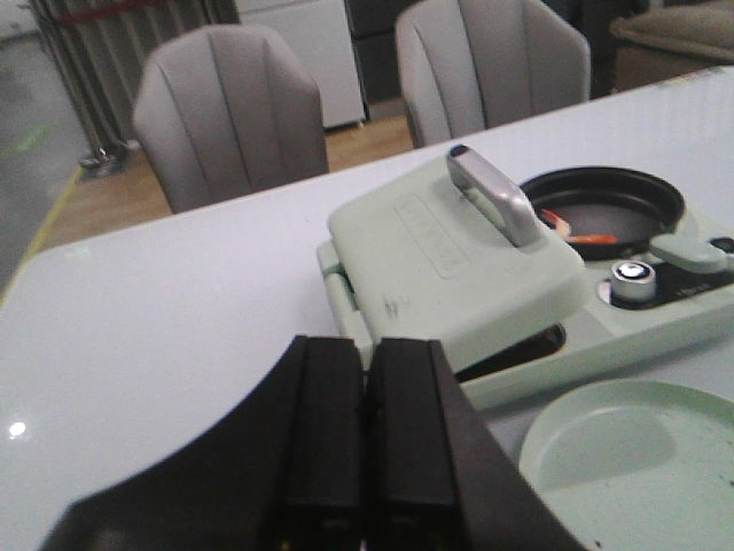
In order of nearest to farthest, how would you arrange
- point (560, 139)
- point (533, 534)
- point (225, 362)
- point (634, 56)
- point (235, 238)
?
1. point (533, 534)
2. point (225, 362)
3. point (235, 238)
4. point (560, 139)
5. point (634, 56)

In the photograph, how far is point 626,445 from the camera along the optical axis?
410mm

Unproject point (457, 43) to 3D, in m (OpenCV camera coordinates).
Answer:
(0.222, -0.517, 1.413)

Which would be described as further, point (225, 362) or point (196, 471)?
point (225, 362)

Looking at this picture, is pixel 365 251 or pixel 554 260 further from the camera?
pixel 365 251

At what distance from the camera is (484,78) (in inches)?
56.94

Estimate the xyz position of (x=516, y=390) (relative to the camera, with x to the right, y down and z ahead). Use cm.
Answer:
(11.4, 10.8, 43.2)

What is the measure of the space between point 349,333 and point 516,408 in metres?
0.152

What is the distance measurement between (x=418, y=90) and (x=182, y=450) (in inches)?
52.00

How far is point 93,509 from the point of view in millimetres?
62

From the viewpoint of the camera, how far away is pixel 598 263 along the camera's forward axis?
1.696 feet

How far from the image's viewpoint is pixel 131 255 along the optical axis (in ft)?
2.739

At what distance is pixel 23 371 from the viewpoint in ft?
2.077

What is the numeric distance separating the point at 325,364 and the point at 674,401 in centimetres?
41.4

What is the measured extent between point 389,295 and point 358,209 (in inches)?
6.14

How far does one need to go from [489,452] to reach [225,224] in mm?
829

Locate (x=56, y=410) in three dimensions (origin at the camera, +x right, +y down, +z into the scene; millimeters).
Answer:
(-310, 160, 566)

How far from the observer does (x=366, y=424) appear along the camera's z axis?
9.1 centimetres

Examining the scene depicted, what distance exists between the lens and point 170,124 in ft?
4.946

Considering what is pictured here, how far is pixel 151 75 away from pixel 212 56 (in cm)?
17.1

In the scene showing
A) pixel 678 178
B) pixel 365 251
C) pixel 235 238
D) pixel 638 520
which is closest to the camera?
pixel 638 520

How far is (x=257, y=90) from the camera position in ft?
5.111

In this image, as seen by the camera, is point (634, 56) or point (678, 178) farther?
point (634, 56)
